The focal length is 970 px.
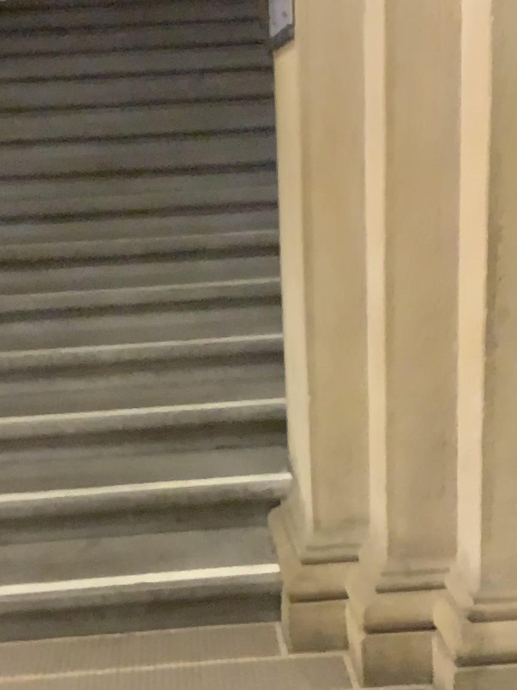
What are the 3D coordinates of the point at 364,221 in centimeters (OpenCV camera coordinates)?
(26, -30, 241)

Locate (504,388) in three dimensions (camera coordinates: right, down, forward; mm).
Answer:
(551, 98, 2207)

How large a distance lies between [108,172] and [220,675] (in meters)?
2.69

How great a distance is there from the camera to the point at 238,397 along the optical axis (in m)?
3.42

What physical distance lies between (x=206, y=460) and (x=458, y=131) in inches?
56.7

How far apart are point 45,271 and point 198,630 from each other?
1.82 meters

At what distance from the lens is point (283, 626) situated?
2.60 m

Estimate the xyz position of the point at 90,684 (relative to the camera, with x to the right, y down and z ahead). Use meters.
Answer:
(-0.44, 0.88, 2.48)

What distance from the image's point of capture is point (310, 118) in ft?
8.20

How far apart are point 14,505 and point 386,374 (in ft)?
4.25

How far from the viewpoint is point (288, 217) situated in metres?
2.75

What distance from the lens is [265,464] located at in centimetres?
314

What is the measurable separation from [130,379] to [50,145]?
1757mm

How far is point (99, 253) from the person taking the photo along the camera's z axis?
4.04 m

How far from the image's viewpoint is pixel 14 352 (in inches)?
142

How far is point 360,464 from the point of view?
8.51 feet

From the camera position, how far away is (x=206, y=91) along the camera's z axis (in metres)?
5.01
